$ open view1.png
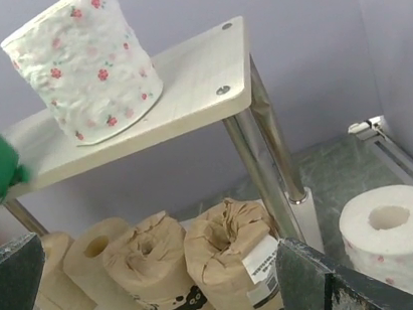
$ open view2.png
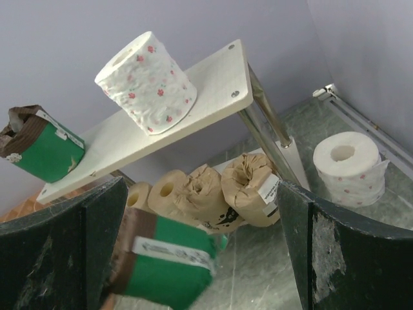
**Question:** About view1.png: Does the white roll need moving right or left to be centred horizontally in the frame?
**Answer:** left

